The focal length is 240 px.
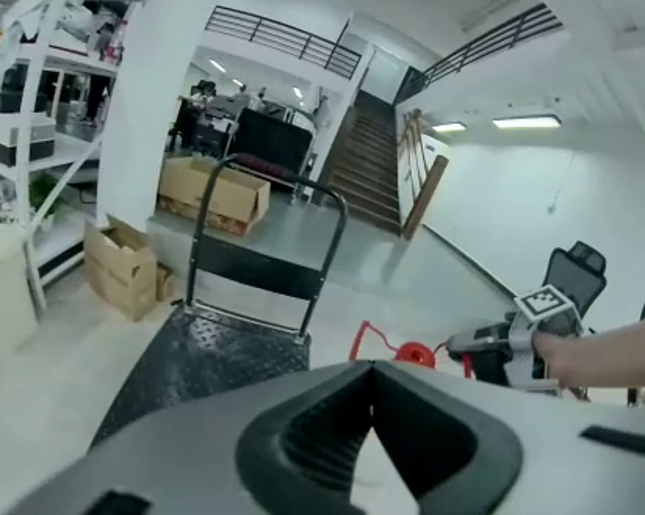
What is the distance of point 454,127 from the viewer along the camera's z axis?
3.803 meters

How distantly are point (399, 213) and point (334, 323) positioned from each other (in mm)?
2546

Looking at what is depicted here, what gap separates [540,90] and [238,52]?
7206 mm

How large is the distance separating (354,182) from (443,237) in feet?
7.323

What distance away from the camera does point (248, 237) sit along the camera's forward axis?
5.123 feet

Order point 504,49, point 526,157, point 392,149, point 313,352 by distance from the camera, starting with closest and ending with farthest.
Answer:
1. point 313,352
2. point 504,49
3. point 526,157
4. point 392,149

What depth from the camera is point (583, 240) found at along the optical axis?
1599 millimetres

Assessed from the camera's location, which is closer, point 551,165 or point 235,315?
point 235,315

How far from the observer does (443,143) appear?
15.614 feet

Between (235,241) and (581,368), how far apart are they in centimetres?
154.4

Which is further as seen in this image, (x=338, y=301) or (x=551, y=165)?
(x=551, y=165)

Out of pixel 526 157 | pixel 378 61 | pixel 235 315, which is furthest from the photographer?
pixel 378 61

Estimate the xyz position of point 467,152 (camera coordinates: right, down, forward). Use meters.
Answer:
(2.993, -2.253, 4.112)

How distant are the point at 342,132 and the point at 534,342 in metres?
3.004

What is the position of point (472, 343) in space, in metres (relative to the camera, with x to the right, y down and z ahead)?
(0.210, 0.129, 0.288)

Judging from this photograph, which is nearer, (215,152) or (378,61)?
(215,152)

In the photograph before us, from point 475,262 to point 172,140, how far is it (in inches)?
200.90

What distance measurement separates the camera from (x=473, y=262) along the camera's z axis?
3.351 m

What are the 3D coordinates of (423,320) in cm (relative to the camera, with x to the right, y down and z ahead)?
(69.5, 45.3, 153.7)

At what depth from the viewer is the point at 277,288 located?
3.079 feet

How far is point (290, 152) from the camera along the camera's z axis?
2.433 m

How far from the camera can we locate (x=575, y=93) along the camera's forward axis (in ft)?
4.329

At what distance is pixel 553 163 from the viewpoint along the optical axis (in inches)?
82.11
